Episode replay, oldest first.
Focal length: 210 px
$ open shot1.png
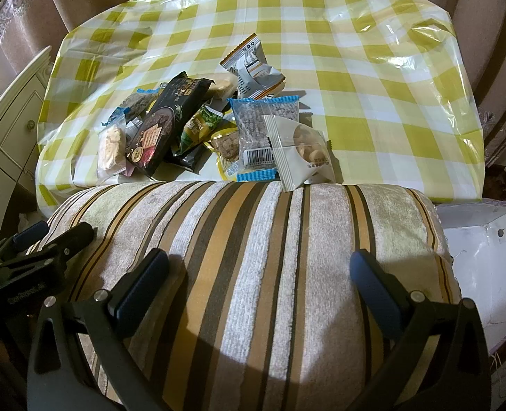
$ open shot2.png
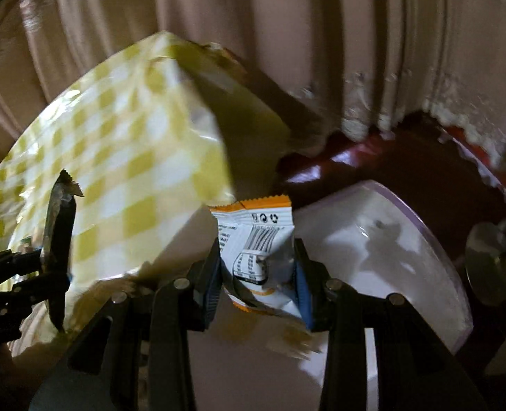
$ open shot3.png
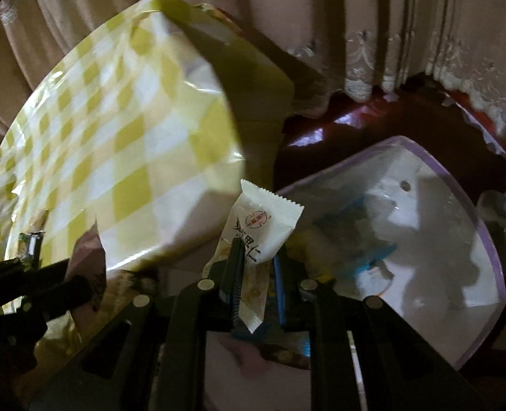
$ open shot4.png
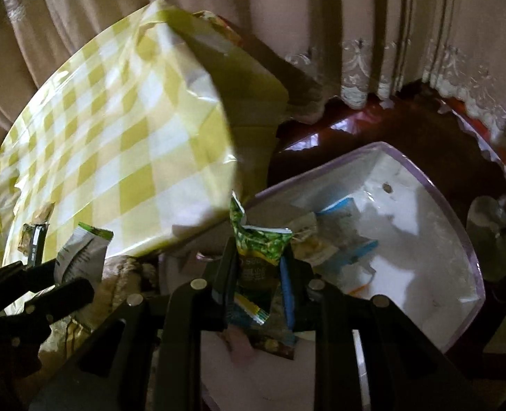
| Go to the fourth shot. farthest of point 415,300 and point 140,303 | point 415,300 |
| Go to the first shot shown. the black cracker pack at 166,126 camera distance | 20 cm |
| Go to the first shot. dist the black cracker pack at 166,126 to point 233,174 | 9 cm |
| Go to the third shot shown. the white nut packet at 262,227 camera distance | 11 cm |
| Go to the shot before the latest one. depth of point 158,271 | 19 cm |
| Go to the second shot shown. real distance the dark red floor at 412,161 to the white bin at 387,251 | 105 cm |
